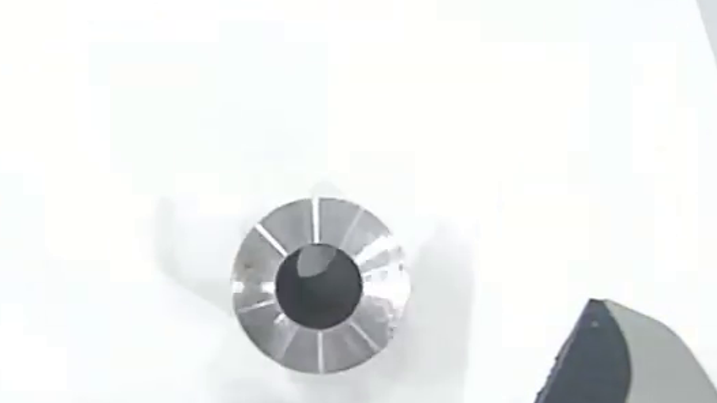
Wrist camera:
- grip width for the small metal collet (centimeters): 3.7
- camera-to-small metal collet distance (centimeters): 13.8
